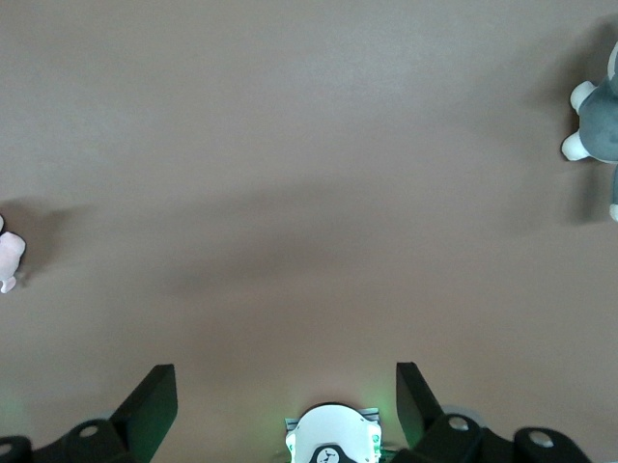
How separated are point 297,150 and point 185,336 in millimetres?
396

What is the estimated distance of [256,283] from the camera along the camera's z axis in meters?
0.651

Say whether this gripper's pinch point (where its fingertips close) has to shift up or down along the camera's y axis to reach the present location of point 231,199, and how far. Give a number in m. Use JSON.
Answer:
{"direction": "up", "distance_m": 0.115}

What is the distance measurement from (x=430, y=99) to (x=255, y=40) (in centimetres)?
27.1

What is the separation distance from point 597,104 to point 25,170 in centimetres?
86.0

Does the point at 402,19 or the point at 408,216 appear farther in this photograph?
the point at 408,216

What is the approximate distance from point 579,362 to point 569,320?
90 millimetres

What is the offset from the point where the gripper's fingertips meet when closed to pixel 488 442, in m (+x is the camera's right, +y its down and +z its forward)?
(0.059, -0.002, -0.062)

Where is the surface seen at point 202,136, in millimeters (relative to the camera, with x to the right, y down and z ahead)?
(-171, -151, 584)

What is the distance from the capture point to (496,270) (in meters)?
0.625

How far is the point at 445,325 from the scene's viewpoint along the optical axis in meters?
0.658

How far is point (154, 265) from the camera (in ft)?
2.133

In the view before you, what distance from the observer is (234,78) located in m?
0.557

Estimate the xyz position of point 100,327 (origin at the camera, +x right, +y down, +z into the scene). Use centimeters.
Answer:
(-39.2, 17.6, 69.1)

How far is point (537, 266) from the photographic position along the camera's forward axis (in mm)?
620

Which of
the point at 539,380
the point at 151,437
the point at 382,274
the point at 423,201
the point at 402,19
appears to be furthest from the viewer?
the point at 539,380

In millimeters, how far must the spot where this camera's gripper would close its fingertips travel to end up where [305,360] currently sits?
556

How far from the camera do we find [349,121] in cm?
56.7

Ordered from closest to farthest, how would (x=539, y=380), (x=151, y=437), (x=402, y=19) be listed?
(x=151, y=437) < (x=402, y=19) < (x=539, y=380)

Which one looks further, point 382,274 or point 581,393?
point 581,393

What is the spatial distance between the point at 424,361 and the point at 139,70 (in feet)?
2.230

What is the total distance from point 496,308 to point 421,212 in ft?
0.728

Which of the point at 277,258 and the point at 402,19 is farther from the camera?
the point at 277,258

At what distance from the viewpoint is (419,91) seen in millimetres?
551

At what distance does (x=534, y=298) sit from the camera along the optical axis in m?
0.636

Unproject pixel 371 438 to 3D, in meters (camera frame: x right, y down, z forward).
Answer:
(0.114, 0.392, 0.708)

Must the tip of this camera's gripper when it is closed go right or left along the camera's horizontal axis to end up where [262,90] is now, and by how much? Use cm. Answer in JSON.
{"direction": "left", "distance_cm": 6.3}
